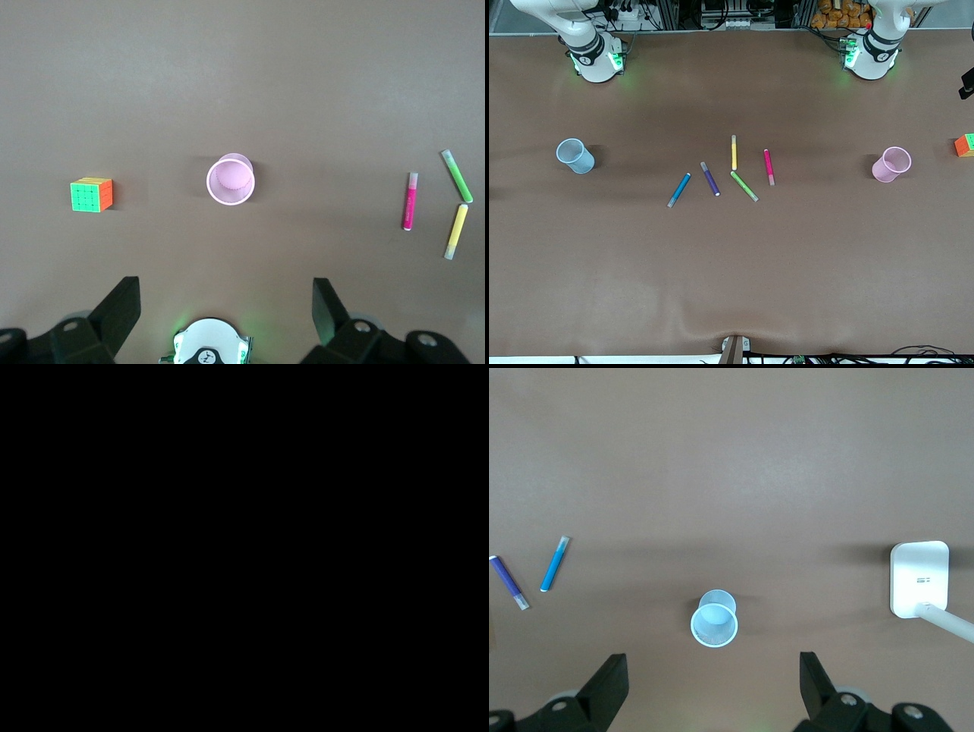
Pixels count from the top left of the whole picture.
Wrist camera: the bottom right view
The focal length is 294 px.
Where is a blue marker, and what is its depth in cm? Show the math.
Location: (556, 564)
Opposite edges: (543, 591), (566, 536)
Size in the image = √((566 − 543)² + (591 − 536)²) = 60 px
Real size ≈ 13.1 cm
Distance = focal length × real size ÷ size in the image = 294 × 13.1 ÷ 60 = 64.2 cm
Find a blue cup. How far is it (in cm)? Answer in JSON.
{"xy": [714, 624], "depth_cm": 64.9}
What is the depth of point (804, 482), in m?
0.61
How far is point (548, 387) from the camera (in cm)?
58.0
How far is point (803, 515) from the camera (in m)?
0.62
